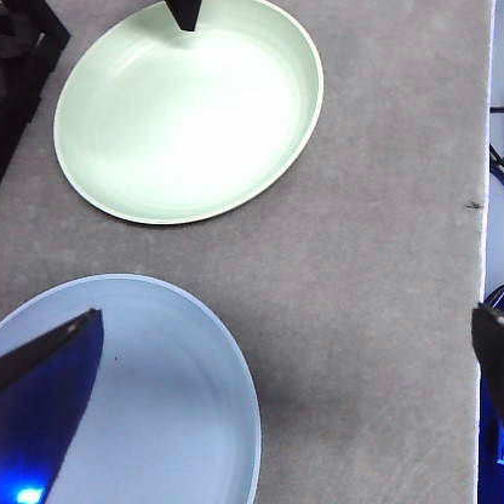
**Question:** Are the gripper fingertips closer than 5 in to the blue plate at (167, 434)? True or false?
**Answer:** false

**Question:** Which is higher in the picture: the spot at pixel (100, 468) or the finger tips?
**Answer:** the finger tips

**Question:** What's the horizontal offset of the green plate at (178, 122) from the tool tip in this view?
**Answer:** 3.3 in to the left

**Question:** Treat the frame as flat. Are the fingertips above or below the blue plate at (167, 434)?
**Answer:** above

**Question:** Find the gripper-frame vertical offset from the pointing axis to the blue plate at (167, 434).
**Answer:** 6.5 in down

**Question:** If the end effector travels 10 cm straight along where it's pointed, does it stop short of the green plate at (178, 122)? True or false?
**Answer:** true

